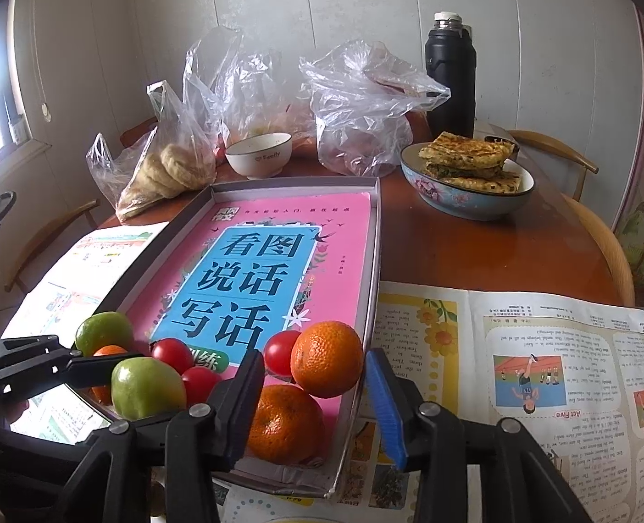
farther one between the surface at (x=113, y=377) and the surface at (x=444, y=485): the surface at (x=113, y=377)
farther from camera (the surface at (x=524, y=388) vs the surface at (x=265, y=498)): the surface at (x=524, y=388)
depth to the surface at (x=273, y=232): 0.296 m
